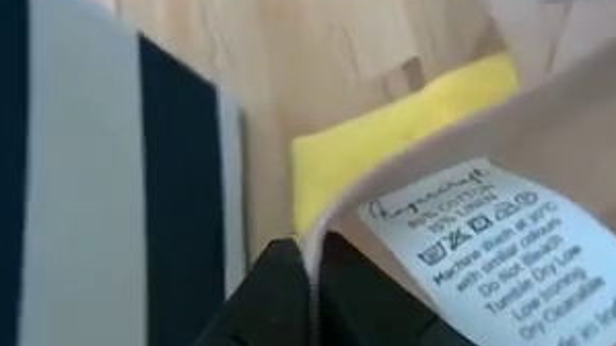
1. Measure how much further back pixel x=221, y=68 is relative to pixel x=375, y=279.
13.1 in.
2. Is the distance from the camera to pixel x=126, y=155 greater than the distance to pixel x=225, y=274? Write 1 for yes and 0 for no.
0
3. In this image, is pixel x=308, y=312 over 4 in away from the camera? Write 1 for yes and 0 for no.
0
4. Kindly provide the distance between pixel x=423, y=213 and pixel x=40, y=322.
6.1 in.
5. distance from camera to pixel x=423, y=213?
4.6 in.
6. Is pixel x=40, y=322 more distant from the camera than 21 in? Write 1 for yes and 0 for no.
0
